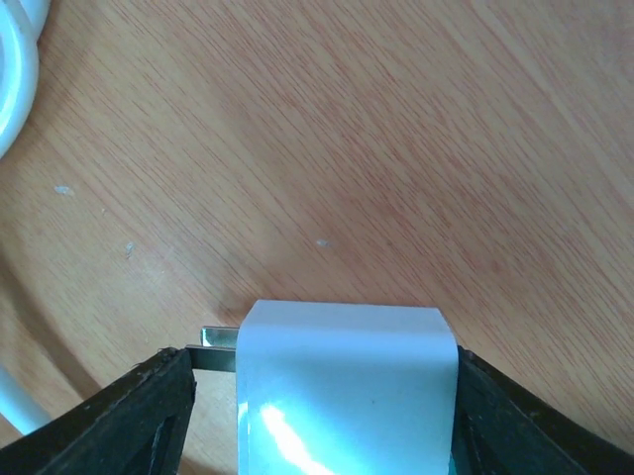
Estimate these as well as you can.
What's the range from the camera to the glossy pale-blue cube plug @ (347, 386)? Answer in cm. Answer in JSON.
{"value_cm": 8.3}
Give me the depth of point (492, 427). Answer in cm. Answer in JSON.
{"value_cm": 7.0}
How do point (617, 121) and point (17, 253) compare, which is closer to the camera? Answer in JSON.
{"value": "point (617, 121)"}
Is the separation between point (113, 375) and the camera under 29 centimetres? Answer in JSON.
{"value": true}
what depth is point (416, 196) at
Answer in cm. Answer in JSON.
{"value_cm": 10.6}
